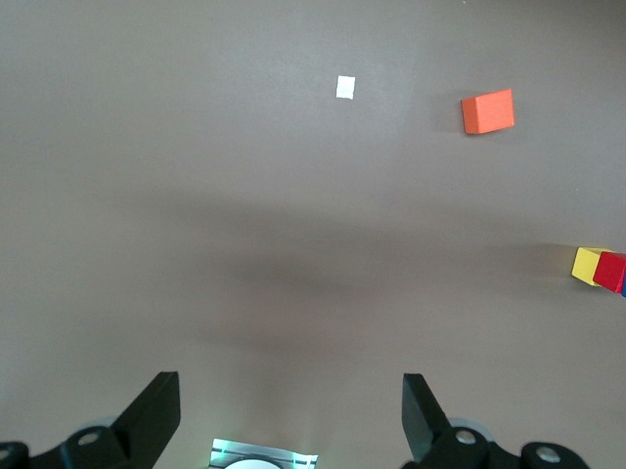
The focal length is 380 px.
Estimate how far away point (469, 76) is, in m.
0.53
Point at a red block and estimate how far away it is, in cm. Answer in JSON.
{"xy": [611, 264], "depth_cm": 53.9}
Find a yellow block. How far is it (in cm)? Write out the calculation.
Location: (588, 256)
Edge pixels: (583, 280), (596, 247)
Span in the image = sqrt((596 - 583)^2 + (280 - 247)^2) = 35 px
Actual span ≈ 5.7 cm
Depth = focal length * actual span / span in the image = 380 * 5.7 / 35 = 61.9 cm
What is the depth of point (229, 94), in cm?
53.1
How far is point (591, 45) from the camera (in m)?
0.53
